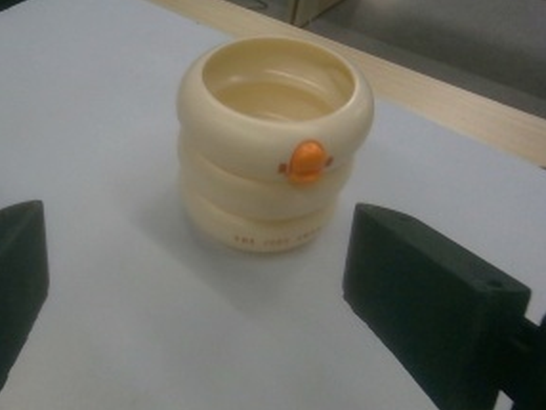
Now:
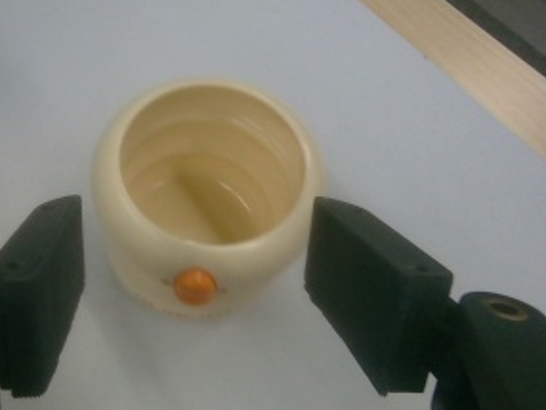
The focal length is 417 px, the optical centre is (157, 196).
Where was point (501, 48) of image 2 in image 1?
[428, 79]
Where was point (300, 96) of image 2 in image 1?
hidden
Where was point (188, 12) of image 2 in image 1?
[147, 98]
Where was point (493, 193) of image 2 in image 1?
[483, 194]
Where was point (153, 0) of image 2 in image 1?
[112, 95]
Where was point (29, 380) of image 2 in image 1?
on the gripper
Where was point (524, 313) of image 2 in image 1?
on the gripper
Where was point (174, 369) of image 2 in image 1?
out of view
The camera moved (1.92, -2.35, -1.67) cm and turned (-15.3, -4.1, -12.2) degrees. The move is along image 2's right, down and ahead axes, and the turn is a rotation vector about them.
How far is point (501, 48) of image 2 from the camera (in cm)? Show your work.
Same point in image 1: (428, 79)
Lens distortion: small
Without the rotation = (428, 79) rotated by (15.3, 4.1, 12.2) degrees = (539, 13)
Parallax in x = 539 - 501 = 38 px
Pixels from centre = 539 - 157 = 382 px
Depth = (focal length * move right - pixels from centre * move ahead) / parallax = (417 * 1.92 - 382 * (-1.67)) / 38 = (800.64 - (-637.94)) / 38 = 1438.58 / 38 = 37.9 cm
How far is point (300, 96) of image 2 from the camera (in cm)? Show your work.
Same point in image 1: hidden, so can't triangulate
Depth by eye ~ 32.1 cm
